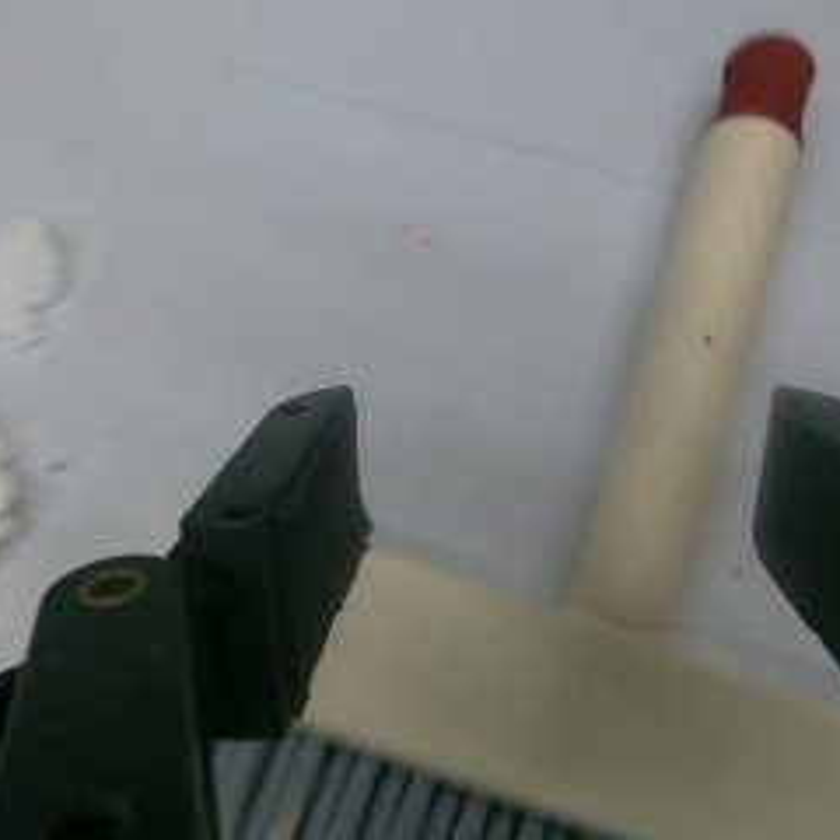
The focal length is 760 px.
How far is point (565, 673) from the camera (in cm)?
13.9
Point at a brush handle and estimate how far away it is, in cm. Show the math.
Position in the image: (684, 393)
Opposite edges: (657, 318), (748, 345)
Size in pixels = √((748 - 657)² + (345 - 318)²) = 95 px
Real size ≈ 2.0 cm
Depth = focal length · real size / size in pixels = 760 · 2.0 / 95 = 16.0 cm
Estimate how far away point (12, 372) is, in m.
0.163
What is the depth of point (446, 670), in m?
0.140
